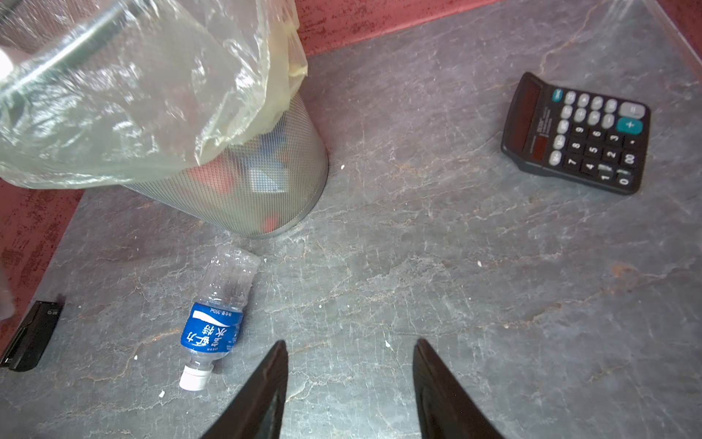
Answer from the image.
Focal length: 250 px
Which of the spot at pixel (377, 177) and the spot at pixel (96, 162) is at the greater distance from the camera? the spot at pixel (377, 177)
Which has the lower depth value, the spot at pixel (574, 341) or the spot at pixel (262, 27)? the spot at pixel (262, 27)
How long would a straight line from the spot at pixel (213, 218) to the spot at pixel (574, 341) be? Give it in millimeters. 414 mm
